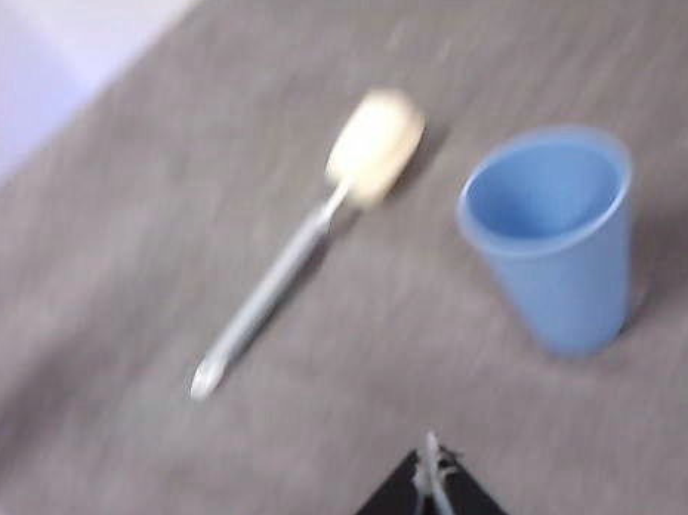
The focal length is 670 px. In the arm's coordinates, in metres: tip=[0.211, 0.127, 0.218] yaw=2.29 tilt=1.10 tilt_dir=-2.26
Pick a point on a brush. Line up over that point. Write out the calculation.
Brush: pixel (302, 258)
Going straight down, the gripper lands: below the image
Error right in the image ≈ -0.162 m
Error up in the image ≈ 0.312 m
Image right, in the arm's axes = (cos(yaw), sin(yaw)) = (cos(2.29), sin(2.29)) = (-0.659, 0.752)
Image up, in the arm's axes = (-sin(yaw), cos(yaw)) = (-0.752, -0.659)
Move = error right · image right + error up · image up = -0.162 · (-0.659, 0.752) + 0.312 · (-0.752, -0.659) = (-0.128, -0.327) m
Goal = tip + move = (0.211, 0.127) + (-0.128, -0.327) = (0.083, -0.200) m
Distance to move = √((-0.128)² + (-0.327)²) = 0.351 m
Lined up before moving (within 0.02 m)? 0.351 ≥ 0.02, so no
